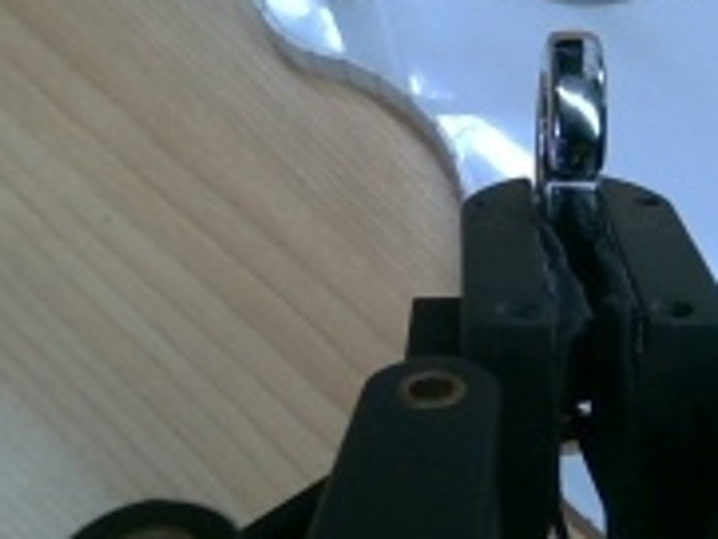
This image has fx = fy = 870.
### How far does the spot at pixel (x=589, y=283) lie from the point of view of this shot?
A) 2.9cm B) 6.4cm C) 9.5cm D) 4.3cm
C) 9.5cm

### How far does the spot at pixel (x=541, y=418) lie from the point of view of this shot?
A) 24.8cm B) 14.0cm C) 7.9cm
C) 7.9cm

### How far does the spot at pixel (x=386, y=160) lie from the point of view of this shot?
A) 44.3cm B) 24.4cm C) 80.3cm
B) 24.4cm

